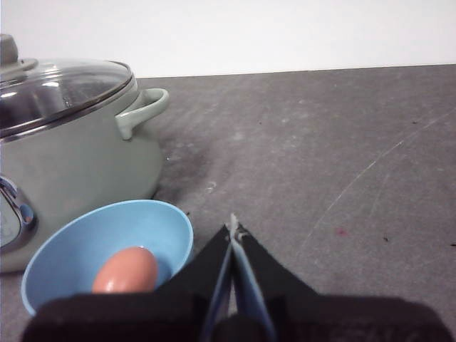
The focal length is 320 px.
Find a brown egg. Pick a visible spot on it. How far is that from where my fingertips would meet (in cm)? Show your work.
Where the fingertips would meet: at (233, 232), depth ≈ 13.4 cm
Brown egg: at (125, 270), depth ≈ 24.3 cm
Ahead = object depth - fingertip depth = 24.3 - 13.4 = 10.9 cm
Right of the fingertips ≈ -8.1 cm
Down from the fingertips ≈ 5.0 cm
Straight-line distance = √(ahead² + right² + down²) = √(10.9² + (-8.1)² + 5.0²) = 14.5 cm
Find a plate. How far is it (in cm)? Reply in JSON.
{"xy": [78, 246], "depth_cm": 27.0}
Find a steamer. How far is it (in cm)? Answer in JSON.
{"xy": [68, 157], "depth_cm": 26.1}
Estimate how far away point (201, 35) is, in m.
0.759
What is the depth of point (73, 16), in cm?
81.0
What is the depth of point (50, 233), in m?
0.273
